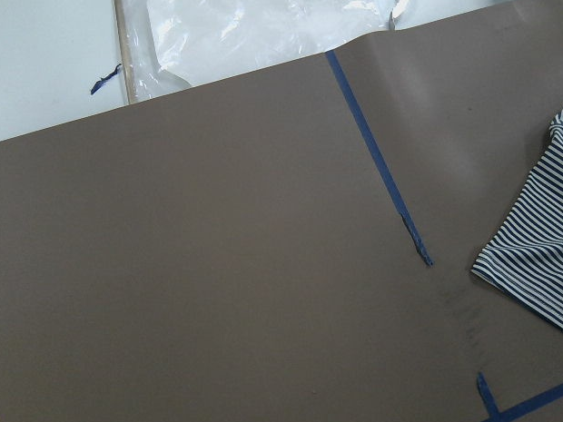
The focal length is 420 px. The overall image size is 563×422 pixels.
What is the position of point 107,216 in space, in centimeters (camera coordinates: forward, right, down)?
(40.1, -16.5, 0.5)

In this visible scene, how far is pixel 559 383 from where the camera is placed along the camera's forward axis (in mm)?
381

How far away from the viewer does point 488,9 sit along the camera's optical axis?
0.50 m

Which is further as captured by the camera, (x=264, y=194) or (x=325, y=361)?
(x=264, y=194)

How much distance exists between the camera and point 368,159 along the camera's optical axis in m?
0.43

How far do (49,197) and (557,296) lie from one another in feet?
1.63

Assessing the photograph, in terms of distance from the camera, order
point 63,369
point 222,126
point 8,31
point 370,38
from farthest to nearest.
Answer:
point 8,31
point 370,38
point 222,126
point 63,369

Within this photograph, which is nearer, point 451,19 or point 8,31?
point 451,19

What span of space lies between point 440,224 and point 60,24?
551 mm

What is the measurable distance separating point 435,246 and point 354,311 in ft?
0.34

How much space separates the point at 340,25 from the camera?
600 millimetres

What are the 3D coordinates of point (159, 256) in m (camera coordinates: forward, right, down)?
(0.393, -0.113, 0.042)

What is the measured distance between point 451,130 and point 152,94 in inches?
14.35

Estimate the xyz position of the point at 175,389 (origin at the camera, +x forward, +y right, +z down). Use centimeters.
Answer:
(36.1, -9.0, 15.3)

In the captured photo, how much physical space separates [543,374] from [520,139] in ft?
0.78

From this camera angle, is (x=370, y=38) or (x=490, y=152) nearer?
(x=490, y=152)

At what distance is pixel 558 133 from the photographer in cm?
43.9

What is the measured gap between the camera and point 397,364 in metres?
0.38

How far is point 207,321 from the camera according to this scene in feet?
1.24

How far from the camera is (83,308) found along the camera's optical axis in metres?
0.38

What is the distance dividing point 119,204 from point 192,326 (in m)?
0.14

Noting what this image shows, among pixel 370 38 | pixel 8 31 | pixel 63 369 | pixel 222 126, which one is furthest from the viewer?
pixel 8 31

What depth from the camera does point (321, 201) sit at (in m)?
0.42
